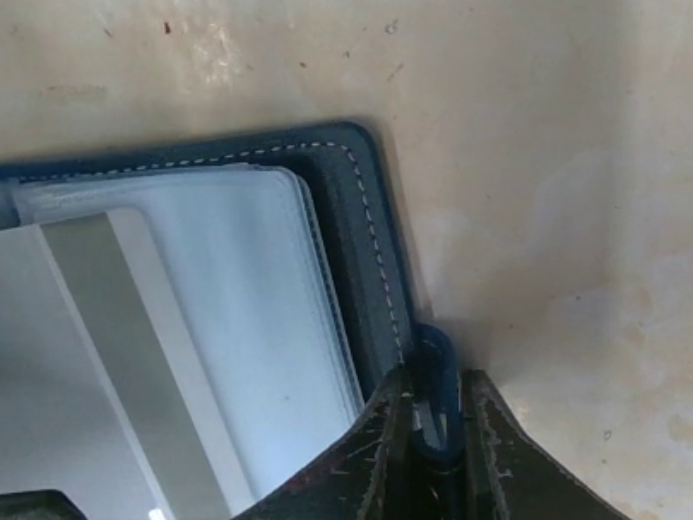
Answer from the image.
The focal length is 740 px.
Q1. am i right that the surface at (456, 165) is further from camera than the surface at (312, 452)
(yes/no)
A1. no

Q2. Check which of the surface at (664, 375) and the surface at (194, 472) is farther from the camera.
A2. the surface at (194, 472)

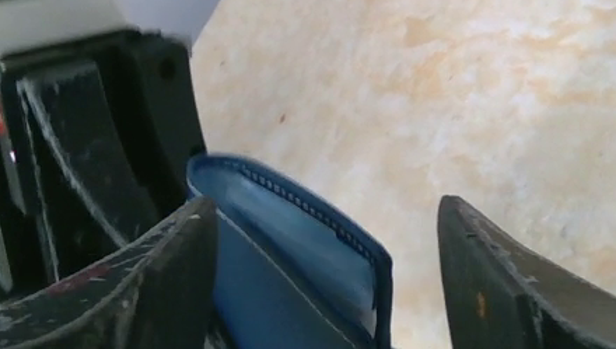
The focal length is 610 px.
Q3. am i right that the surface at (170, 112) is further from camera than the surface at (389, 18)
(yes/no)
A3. no

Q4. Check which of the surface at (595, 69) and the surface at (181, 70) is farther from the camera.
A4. the surface at (595, 69)

